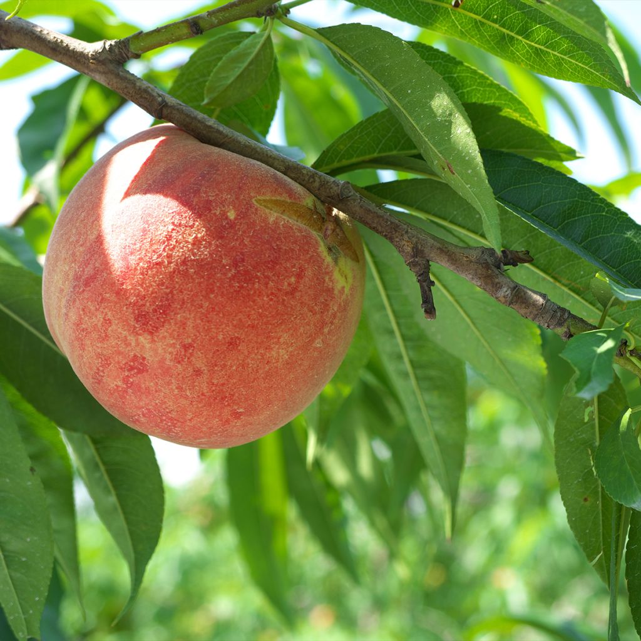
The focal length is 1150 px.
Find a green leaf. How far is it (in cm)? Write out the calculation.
Position in the image: (417, 368)
Edge pixels: (370, 232), (452, 522)
Span in the image = √((452 − 370)² + (522 − 232)²) = 301 px
True span ≈ 9.6 cm
Distance from the camera = focal length × true span ÷ span in the image = 1150 × 9.6 ÷ 301 = 36.7 cm
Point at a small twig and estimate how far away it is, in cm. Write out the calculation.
Position in the image: (424, 286)
Edge pixels: (417, 258), (432, 320)
Span in the image = √((432 − 417)² + (320 − 258)²) = 64 px
True span ≈ 1.5 cm
Distance from the camera = focal length × true span ÷ span in the image = 1150 × 1.5 ÷ 64 = 27.0 cm
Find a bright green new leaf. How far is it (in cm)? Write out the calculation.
Position in the image: (420, 111)
Edge pixels: (351, 24), (499, 249)
Span in the image = √((499 − 351)² + (249 − 24)²) = 269 px
True span ≈ 6.4 cm
Distance from the camera = focal length × true span ÷ span in the image = 1150 × 6.4 ÷ 269 = 27.4 cm
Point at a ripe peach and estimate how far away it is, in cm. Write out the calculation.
Position in the image: (199, 289)
Edge pixels: (66, 202), (330, 376)
Span in the image = √((330 − 66)² + (376 − 202)²) = 316 px
True span ≈ 7.5 cm
Distance from the camera = focal length × true span ÷ span in the image = 1150 × 7.5 ÷ 316 = 27.3 cm
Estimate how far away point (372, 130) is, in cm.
31.4
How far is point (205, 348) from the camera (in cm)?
26.6
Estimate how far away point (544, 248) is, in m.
0.297
